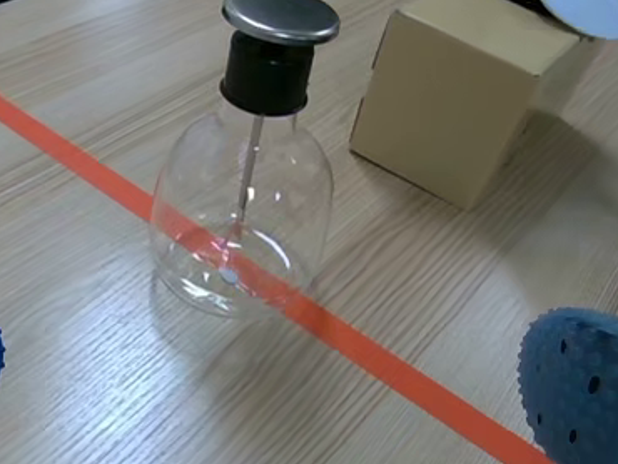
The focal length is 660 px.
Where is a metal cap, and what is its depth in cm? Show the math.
Position in the image: (278, 14)
Opposite edges: (224, 2), (338, 29)
Size in pixels = √((338 − 224)² + (29 − 2)²) = 117 px
Real size ≈ 4.7 cm
Depth = focal length × real size ÷ size in pixels = 660 × 4.7 ÷ 117 = 26.5 cm
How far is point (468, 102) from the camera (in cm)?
39.7
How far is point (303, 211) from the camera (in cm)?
32.1
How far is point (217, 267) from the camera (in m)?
0.330
